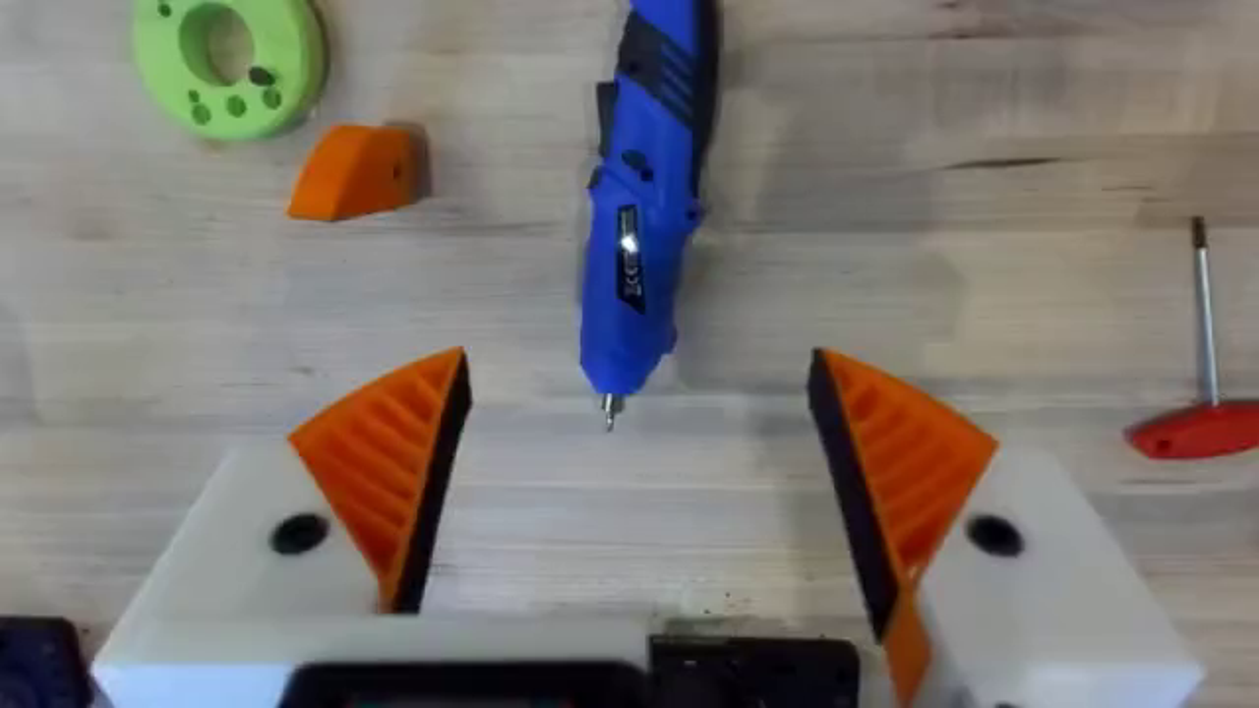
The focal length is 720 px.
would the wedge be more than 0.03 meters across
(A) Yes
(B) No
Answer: A
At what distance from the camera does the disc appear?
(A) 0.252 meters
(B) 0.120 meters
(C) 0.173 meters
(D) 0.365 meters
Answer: D
